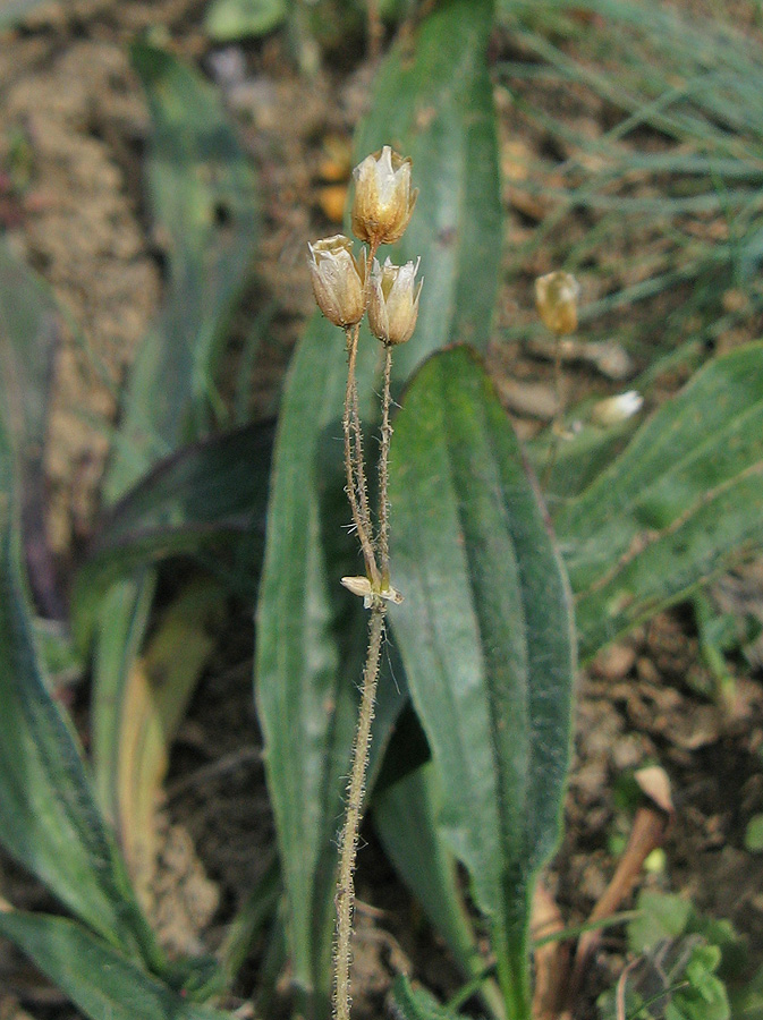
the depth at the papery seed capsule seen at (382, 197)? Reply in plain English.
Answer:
The camera is separated from the papery seed capsule seen at (382, 197) by 8.2 cm.
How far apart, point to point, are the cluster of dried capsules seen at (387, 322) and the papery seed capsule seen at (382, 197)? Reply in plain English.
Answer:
Between the cluster of dried capsules seen at (387, 322) and the papery seed capsule seen at (382, 197), the distance is 0.7 cm.
